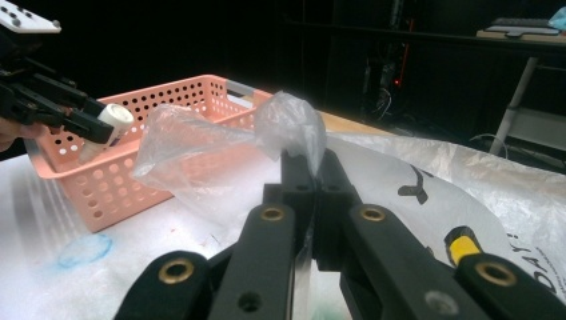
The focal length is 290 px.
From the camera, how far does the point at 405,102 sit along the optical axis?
1970mm

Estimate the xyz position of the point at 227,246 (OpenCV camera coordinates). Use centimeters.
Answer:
(-5.5, 8.6, 28.9)

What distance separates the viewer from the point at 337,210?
0.083 meters

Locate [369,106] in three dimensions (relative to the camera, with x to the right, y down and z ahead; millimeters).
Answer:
(592, -369, 1983)

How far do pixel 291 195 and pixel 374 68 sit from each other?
1.985 m

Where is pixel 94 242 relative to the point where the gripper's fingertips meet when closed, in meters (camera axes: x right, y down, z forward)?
(-0.205, 0.079, 0.188)

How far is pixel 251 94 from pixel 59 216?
0.980 feet

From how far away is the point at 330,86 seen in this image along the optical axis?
172.5 cm

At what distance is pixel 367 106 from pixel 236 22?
1021 mm

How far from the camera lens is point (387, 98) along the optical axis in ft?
6.297

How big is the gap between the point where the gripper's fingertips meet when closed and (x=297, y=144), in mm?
15

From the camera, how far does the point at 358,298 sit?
7.2 centimetres

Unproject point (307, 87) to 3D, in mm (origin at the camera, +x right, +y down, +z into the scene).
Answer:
(139, -402, 1607)

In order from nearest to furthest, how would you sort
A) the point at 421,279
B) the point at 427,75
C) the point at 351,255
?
the point at 421,279, the point at 351,255, the point at 427,75

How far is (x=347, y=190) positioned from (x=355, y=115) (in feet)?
6.539

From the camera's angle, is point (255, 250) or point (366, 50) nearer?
point (255, 250)

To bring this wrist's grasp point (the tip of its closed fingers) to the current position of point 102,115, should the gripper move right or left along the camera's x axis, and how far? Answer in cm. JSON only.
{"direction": "left", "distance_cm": 19.9}

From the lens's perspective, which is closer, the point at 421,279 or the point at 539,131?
the point at 421,279

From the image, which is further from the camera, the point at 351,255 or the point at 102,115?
the point at 102,115

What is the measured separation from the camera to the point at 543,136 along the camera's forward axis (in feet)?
4.310

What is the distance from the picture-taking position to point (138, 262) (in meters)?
0.275

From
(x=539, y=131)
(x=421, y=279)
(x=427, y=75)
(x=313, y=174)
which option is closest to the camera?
(x=421, y=279)

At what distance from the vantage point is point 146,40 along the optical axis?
114.1cm

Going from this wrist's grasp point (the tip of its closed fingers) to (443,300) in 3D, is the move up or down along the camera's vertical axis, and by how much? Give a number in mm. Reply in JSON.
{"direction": "down", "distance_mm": 17}

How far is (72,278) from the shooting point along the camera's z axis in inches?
10.34

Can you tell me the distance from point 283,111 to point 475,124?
176.4cm

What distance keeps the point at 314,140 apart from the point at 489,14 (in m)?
1.952
